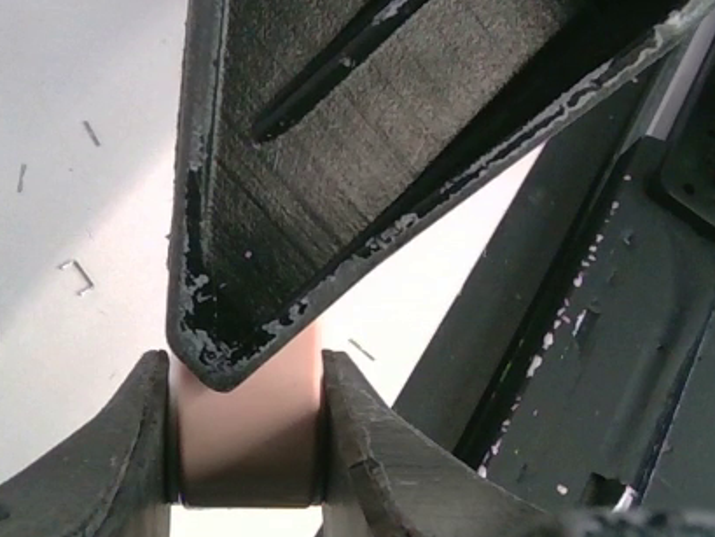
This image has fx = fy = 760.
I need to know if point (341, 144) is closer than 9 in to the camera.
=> Yes
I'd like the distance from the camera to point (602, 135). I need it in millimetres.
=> Approx. 394 mm
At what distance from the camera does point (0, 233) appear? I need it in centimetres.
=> Approx. 26.2 cm
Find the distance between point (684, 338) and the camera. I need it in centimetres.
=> Approx. 34.6 cm
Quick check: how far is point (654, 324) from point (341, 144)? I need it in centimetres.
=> Approx. 28.1 cm
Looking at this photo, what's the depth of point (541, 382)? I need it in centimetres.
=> Approx. 31.4 cm
